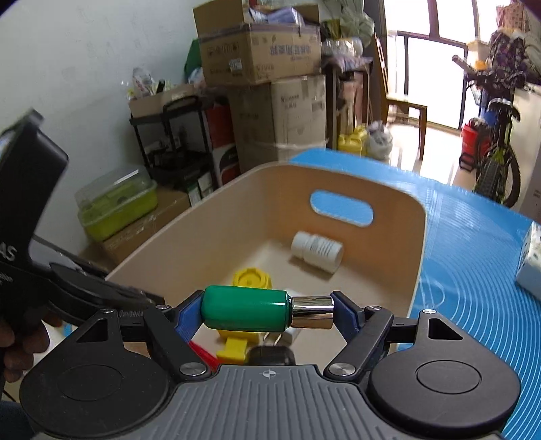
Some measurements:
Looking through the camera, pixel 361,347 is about 0.068 metres away.
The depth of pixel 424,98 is 2.146 metres.
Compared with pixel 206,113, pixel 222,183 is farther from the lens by 0.233 metres.
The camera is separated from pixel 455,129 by 2.084 metres.
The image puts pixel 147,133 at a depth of 1.055 metres.
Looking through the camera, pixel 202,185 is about 1.110 metres away.
